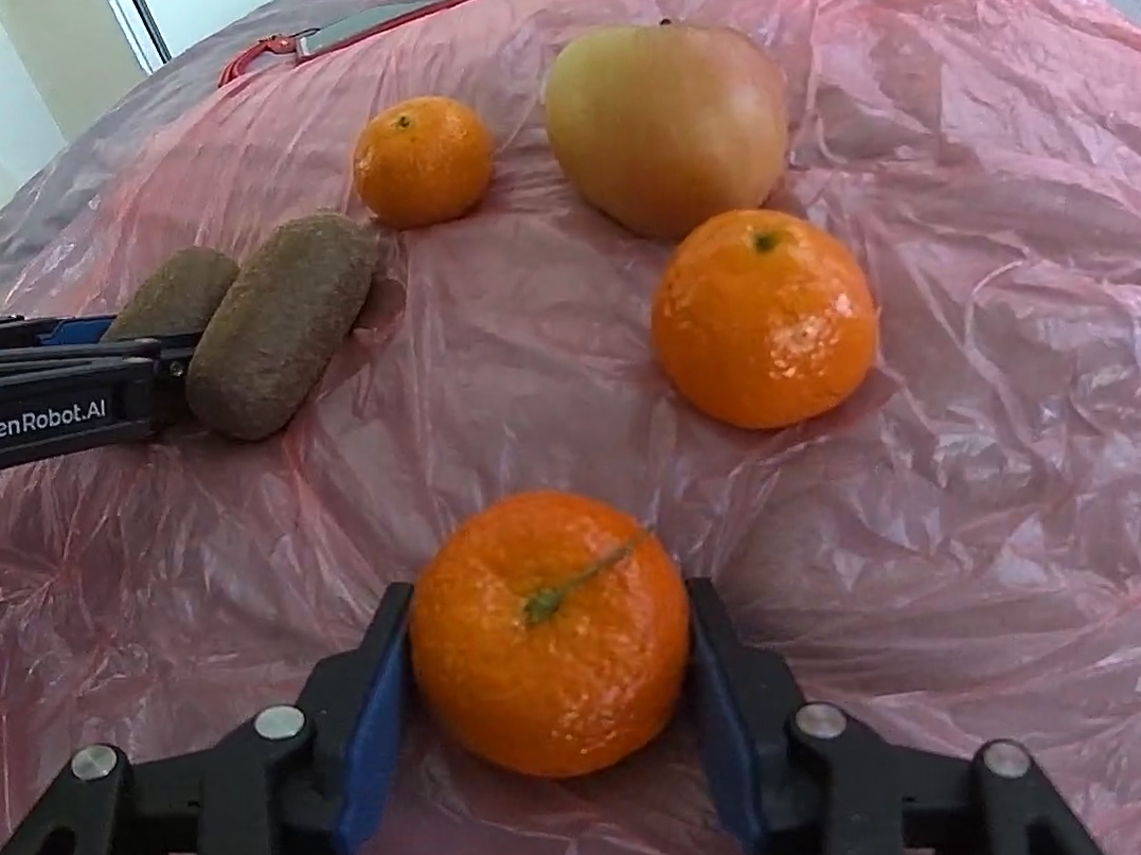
The orange at (552, 613) lies at roughly 3.6 in from the camera.
The real width of the orange at (552, 613) is roughly 1.7 in.
